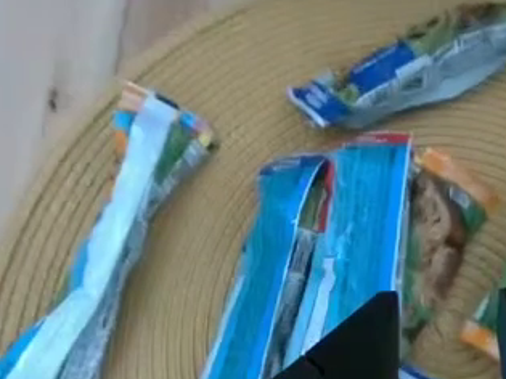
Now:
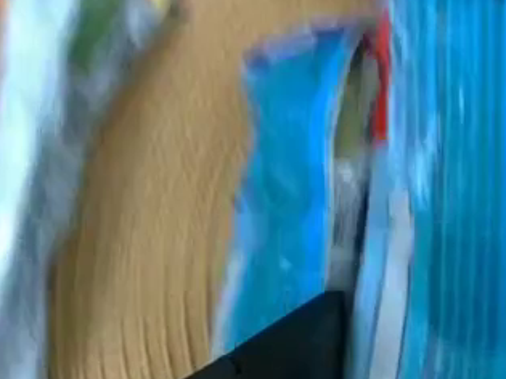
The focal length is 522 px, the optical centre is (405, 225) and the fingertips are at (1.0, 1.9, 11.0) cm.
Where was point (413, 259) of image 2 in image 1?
[332, 293]
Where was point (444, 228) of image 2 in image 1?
[349, 281]
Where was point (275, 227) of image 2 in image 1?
[261, 266]
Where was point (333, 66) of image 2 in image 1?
[306, 176]
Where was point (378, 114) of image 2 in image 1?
[323, 211]
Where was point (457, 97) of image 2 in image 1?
[364, 209]
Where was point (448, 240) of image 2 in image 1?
[351, 286]
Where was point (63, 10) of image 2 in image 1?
[156, 148]
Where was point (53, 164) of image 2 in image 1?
[135, 232]
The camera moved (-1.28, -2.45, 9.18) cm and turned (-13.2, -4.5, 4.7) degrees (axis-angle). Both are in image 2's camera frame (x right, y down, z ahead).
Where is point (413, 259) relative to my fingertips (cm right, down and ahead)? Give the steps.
Same point in image 1: (332, 293)
Lens distortion: small
Without the rotation = (332, 293) rotated by (13.2, 4.5, -4.7) degrees = (375, 176)
Parallax in y = 176 - 259 = -83 px
Pixels from centre = 176 - 225 = -49 px
Depth = (focal length * move down - pixels from centre * move ahead) / parallax = (522 * (-2.45) - (-49) * 9.18) / (-83) = (-1278.9 - (-449.82)) / (-83) = -829.08 / (-83) = 10.0 cm
Right of the camera = (x - centre x) * depth / focal length = (413 - 405) * 10.0 / 522 = 0.2 cm
Down from the camera = (y - centre y) * depth / focal length = (259 - 225) * 10.0 / 522 = 0.7 cm
Offset = (right, down, depth) - fingertips = (0.2, 0.7, 10.0) - (1.0, 1.9, 11.0) = (-0.8, -1.2, -1.0) cm
Between the fingers? maybe
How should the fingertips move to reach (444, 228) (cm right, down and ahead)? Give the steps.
Same point in image 1: (349, 281)
Lens distortion: small
Without the rotation = (349, 281) rotated by (13.2, 4.5, -4.7) degrees = (390, 163)
Parallax in y = 163 - 228 = -65 px
Pixels from centre = 163 - 225 = -62 px
Depth = (focal length * move down - pixels from centre * move ahead) / parallax = (522 * (-2.45) - (-62) * 9.18) / (-65) = (-1278.9 - (-569.16)) / (-65) = -709.74 / (-65) = 10.9 cm
Right of the camera = (x - centre x) * depth / focal length = (444 - 405) * 10.9 / 522 = 0.8 cm
Down from the camera = (y - centre y) * depth / focal length = (228 - 225) * 10.9 / 522 = 0.1 cm
Offset = (right, down, depth) - fingertips = (0.8, 0.1, 10.9) - (1.0, 1.9, 11.0) = (-0.2, -1.8, -0.1) cm
Between the fingers? maybe
